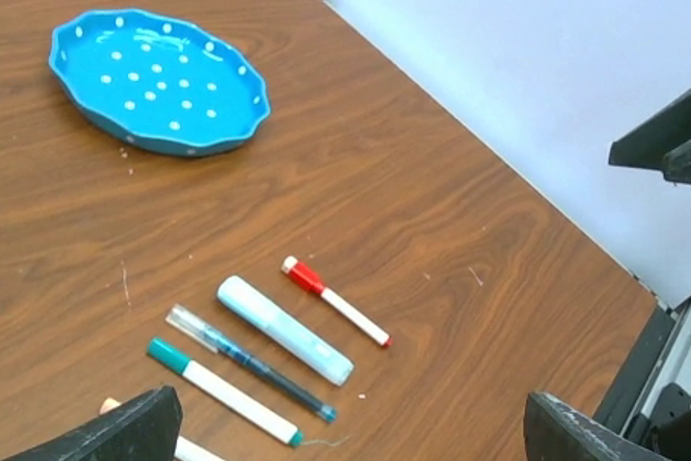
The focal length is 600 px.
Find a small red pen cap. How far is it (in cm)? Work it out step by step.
Pixel: (305, 278)
Edge pixels: (285, 259), (321, 292)
Span in pixels = sqrt((321 - 285)^2 + (292 - 259)^2) = 49 px
Actual span ≈ 4.1 cm
Depth = focal length * actual span / span in pixels = 600 * 4.1 / 49 = 50.2 cm
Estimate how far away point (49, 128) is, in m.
0.486
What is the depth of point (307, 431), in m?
0.425
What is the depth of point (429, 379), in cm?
50.3
